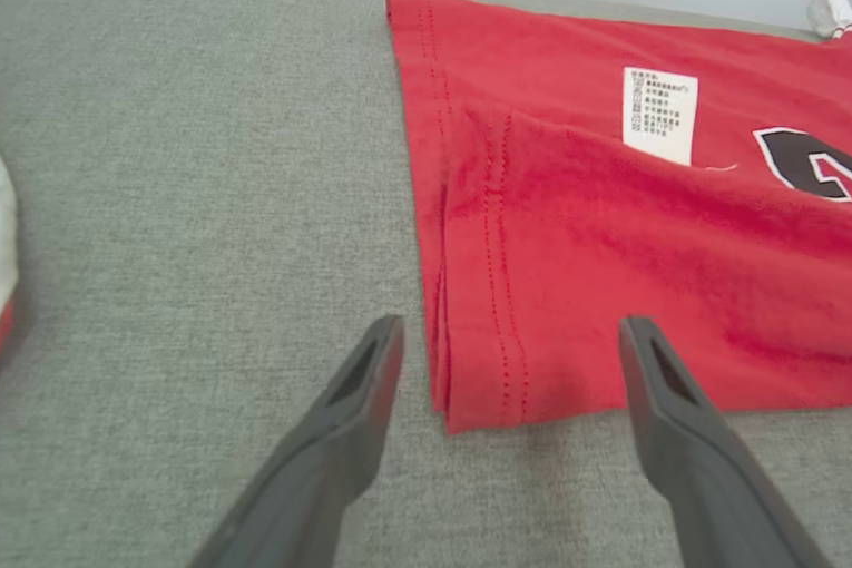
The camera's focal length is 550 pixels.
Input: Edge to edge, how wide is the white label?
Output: Probably around 0.023 meters.
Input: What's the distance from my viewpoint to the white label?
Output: Depth: 0.172 meters.
